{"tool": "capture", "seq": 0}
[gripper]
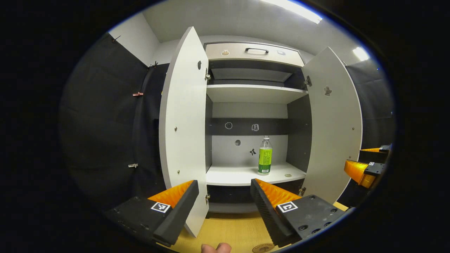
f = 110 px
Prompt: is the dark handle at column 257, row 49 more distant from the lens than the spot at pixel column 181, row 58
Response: Yes.

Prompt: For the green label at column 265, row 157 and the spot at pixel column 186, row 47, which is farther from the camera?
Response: Looks like the green label at column 265, row 157.

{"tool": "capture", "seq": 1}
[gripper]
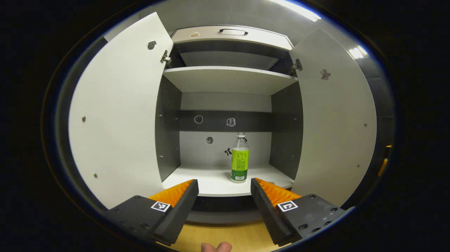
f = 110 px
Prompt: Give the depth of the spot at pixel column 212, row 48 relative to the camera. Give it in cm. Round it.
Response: It's roughly 36 cm from the lens.

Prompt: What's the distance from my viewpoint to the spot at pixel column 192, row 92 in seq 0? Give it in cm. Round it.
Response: Close to 29 cm.

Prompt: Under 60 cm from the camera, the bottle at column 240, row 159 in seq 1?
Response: Yes.

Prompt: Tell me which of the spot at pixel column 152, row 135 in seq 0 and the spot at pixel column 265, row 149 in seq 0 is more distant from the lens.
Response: The spot at pixel column 152, row 135 in seq 0 is more distant.

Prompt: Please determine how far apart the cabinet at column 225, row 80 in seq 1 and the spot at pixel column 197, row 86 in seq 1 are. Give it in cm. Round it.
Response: ~14 cm

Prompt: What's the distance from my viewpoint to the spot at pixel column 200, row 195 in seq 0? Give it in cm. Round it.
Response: It's 32 cm away.

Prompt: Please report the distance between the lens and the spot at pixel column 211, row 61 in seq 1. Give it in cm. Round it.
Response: It's 48 cm away.

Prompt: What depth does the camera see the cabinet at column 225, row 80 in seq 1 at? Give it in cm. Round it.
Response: 42 cm or so.

